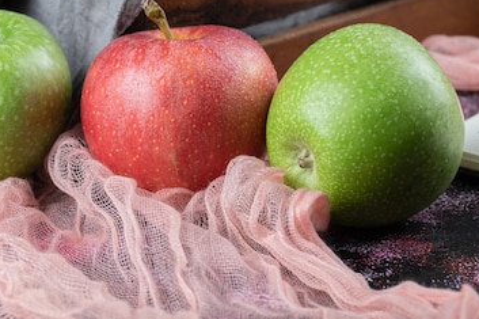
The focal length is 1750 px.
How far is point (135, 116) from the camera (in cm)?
67.2
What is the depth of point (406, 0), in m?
0.850
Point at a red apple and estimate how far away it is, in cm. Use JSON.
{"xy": [177, 102], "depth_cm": 66.9}
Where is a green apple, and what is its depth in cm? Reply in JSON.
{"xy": [367, 124], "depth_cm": 64.4}
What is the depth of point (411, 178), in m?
0.652
